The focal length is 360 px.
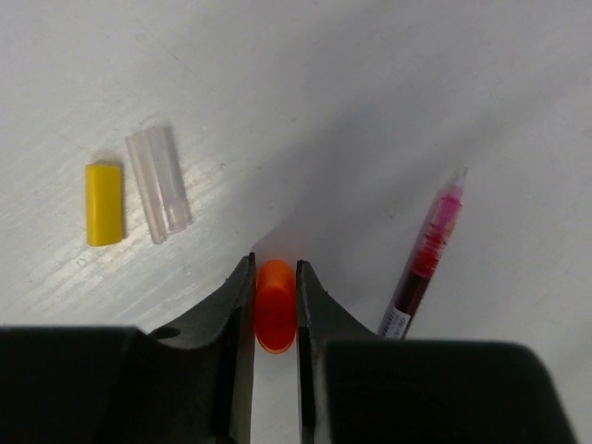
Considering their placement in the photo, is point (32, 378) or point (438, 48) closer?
point (32, 378)

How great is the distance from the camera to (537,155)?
153mm

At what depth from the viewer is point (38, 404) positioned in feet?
0.101

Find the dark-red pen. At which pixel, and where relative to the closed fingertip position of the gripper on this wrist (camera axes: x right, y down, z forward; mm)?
(425, 259), offset (62, -3, 4)

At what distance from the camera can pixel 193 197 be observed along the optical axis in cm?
14.6

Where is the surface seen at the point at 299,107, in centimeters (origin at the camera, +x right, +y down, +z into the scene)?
(0.2, -4.6, 14.2)

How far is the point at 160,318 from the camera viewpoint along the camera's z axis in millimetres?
155

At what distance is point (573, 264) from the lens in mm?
165

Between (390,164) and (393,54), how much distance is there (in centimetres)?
4.3

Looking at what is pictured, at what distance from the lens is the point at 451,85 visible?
0.144 meters

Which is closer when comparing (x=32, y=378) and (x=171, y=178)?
(x=32, y=378)

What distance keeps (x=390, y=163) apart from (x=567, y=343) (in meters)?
0.126

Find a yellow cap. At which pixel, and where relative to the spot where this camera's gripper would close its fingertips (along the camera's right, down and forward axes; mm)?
[104, 203], offset (-67, -25, -11)

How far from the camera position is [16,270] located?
146 millimetres

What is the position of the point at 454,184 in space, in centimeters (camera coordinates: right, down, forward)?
(6.8, -1.7, 15.3)

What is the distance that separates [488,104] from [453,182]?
0.034 m

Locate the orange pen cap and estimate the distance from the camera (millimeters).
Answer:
(275, 313), 128 millimeters

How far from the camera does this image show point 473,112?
147 mm

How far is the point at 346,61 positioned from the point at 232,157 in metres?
0.058

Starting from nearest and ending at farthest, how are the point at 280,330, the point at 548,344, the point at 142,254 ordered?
the point at 280,330 < the point at 142,254 < the point at 548,344

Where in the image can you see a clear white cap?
(160,184)
